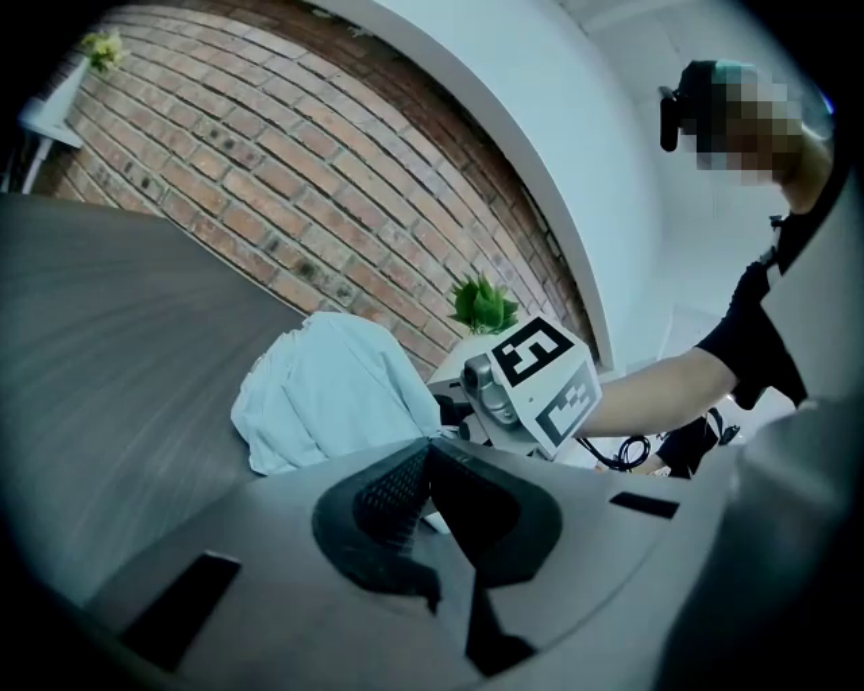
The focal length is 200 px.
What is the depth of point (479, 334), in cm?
37.9
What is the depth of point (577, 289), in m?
0.84
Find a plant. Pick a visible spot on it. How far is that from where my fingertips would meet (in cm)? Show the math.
Where the fingertips would meet: pixel (446, 435), depth ≈ 11.0 cm
Plant: pixel (485, 304), depth ≈ 33.9 cm
Forward = object depth - fingertip depth = 33.9 - 11.0 = 22.9 cm
Right of the fingertips ≈ 8.2 cm
Down from the fingertips ≈ -11.8 cm
Distance = √(forward² + right² + down²) = √(22.9² + 8.2² + (-11.8)²) = 27.0 cm
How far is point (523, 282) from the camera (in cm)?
67.9
